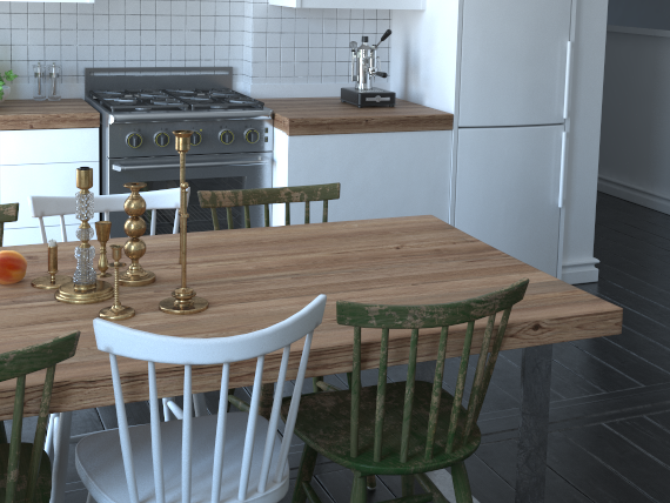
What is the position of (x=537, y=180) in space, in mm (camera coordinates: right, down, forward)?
(952, -331, 4822)

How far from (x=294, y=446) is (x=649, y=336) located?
1.81 metres

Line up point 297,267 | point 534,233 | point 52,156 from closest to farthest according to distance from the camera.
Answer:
point 297,267, point 52,156, point 534,233

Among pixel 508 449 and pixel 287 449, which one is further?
pixel 508 449

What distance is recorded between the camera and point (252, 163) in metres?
4.44

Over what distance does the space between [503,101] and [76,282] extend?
265cm

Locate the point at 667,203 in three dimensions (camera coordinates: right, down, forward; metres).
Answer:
(2.16, -0.30, 6.67)

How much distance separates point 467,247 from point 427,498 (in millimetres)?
741

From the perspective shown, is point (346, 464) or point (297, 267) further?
point (297, 267)

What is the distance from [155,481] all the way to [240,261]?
0.85 m

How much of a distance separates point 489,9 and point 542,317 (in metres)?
2.45

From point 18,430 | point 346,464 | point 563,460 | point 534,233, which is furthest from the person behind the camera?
point 534,233

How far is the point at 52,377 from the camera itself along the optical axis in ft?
6.41

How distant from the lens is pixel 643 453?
3.38 m

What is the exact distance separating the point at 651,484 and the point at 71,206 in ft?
6.26

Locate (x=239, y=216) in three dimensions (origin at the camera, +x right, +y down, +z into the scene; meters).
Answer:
(-0.41, -0.15, 4.54)

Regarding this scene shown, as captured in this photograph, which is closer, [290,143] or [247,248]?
[247,248]

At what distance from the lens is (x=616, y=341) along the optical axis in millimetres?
4367

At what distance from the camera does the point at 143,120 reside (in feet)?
14.0

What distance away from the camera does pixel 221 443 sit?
2.07 metres

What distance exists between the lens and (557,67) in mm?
4723

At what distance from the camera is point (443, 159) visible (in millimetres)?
4636

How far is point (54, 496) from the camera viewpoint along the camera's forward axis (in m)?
2.80
